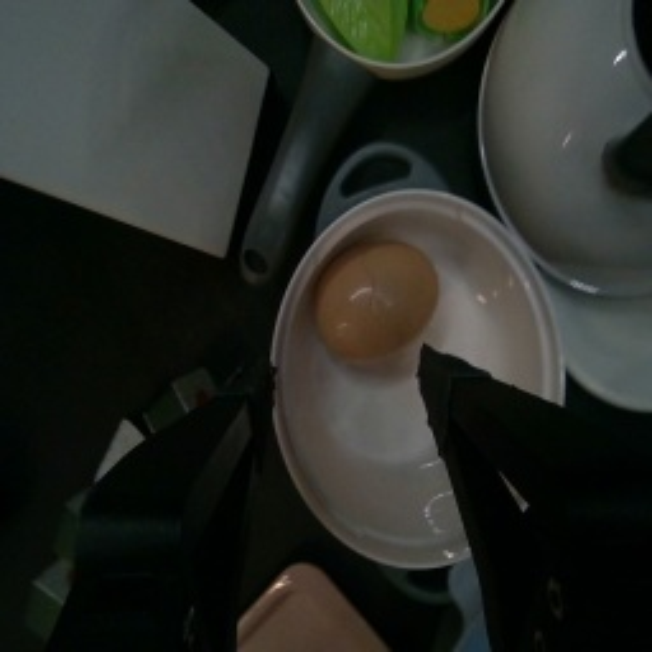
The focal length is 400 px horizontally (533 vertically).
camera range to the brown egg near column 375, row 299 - 18 cm
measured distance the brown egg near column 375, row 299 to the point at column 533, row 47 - 9 cm
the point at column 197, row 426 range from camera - 10 cm
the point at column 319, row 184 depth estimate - 20 cm
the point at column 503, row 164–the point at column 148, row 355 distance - 20 cm
